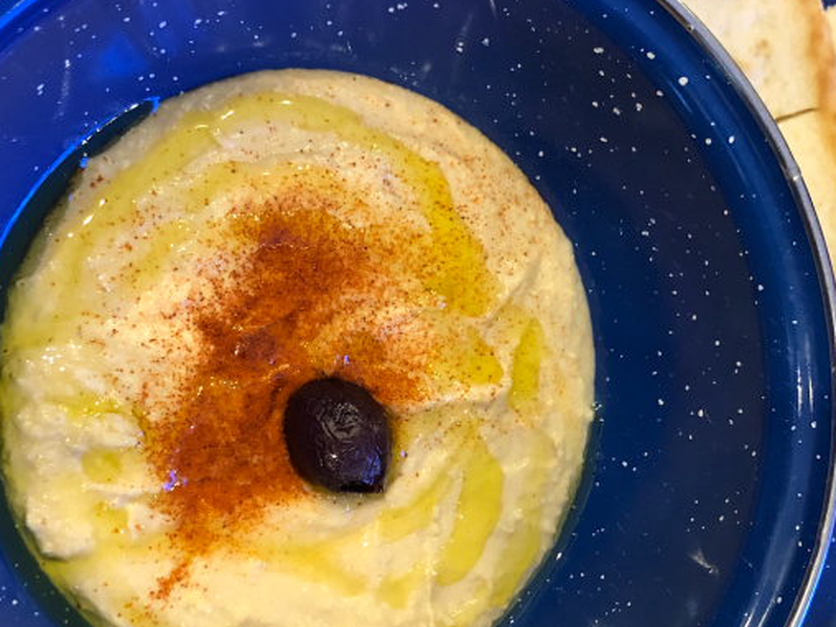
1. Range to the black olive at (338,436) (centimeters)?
In camera coordinates, the black olive at (338,436) has a depth of 29.8 cm.
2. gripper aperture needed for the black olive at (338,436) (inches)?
The physical width of the black olive at (338,436) comes out to 0.8 in.
